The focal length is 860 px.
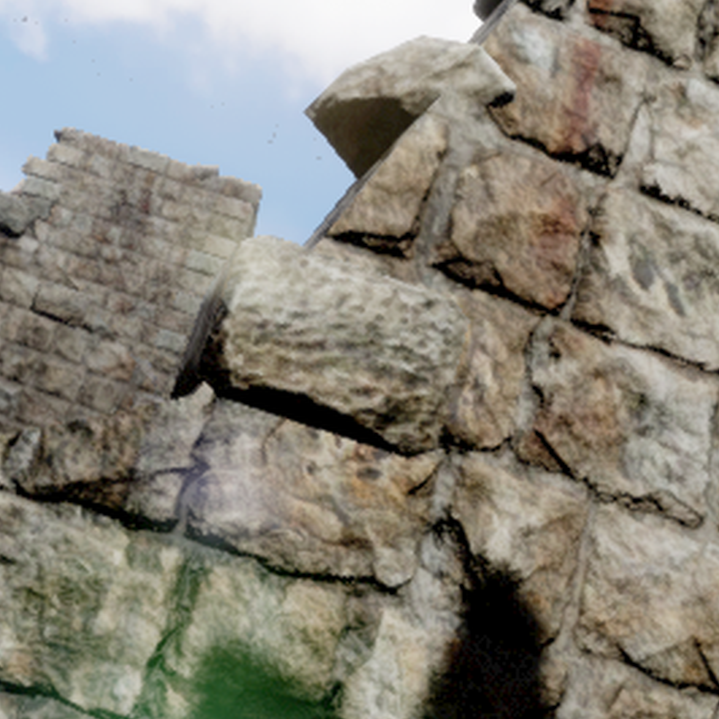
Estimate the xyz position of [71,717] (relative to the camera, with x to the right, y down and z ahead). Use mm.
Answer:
(-708, 881, 2048)

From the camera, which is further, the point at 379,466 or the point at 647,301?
the point at 647,301

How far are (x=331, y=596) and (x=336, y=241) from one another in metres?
0.98

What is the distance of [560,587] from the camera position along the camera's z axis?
256cm

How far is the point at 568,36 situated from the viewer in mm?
2862

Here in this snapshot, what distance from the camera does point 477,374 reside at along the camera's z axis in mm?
2569

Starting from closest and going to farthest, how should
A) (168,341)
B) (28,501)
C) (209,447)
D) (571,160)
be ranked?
(28,501), (209,447), (571,160), (168,341)

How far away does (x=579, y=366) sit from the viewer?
8.82 feet

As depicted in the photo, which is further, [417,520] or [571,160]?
[571,160]

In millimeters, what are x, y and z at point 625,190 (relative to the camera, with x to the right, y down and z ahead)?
(810, -527, 2840)

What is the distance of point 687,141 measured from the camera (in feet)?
9.68

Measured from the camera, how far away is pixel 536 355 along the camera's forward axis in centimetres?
265

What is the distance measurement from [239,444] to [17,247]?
32.3 feet

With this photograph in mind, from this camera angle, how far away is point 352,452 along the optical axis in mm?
2405

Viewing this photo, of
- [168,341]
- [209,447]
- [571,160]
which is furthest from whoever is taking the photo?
[168,341]

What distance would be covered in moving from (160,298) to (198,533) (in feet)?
47.6

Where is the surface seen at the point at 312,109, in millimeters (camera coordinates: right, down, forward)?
(-176, -882, 3053)

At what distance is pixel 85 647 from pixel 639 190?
6.99 ft

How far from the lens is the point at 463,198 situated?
8.68 feet

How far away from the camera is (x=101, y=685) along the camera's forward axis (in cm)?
209

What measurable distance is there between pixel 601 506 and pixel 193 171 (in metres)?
15.3

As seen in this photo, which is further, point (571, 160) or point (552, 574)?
point (571, 160)

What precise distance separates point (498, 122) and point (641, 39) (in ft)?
2.03
